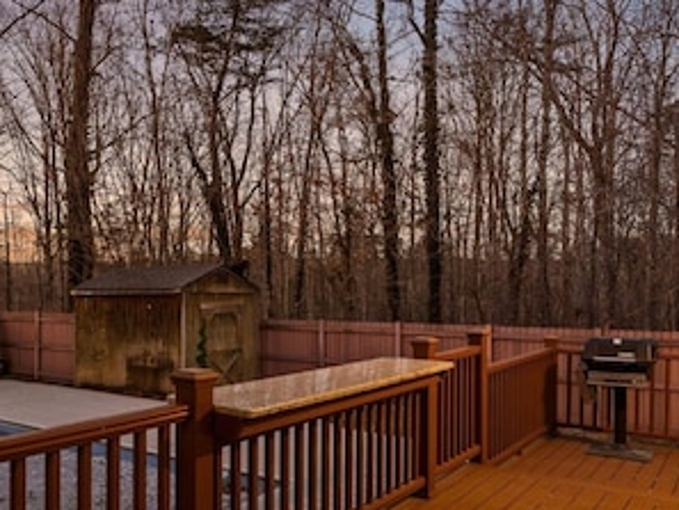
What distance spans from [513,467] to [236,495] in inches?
128

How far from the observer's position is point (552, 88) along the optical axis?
11750mm

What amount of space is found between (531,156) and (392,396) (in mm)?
9517

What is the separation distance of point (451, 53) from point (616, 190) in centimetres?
367

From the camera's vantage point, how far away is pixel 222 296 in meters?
10.6

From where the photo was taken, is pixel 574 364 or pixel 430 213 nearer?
pixel 574 364

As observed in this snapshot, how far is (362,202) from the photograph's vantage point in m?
13.5

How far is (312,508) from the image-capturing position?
3.31 metres

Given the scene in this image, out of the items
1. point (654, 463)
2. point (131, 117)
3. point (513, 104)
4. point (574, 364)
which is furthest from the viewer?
point (131, 117)

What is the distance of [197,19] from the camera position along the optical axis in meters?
14.6

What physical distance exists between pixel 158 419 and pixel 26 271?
62.3 feet

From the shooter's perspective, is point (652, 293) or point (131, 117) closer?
point (652, 293)

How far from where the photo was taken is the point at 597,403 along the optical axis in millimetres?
7041

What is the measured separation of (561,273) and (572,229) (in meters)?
0.76

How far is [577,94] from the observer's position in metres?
11.6

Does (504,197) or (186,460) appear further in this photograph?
(504,197)

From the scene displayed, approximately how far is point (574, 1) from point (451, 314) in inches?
227

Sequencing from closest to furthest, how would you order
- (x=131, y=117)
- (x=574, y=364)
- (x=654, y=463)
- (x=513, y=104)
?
(x=654, y=463) < (x=574, y=364) < (x=513, y=104) < (x=131, y=117)

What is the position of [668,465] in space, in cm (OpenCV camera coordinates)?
(262, 171, 589)

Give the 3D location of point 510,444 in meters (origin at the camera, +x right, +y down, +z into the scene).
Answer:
(1.35, 1.54, 5.74)

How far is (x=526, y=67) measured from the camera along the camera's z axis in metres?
12.1

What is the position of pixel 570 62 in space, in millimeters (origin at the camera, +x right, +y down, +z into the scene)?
(3551, -2990, 11678)

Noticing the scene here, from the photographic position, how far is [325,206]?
1431cm
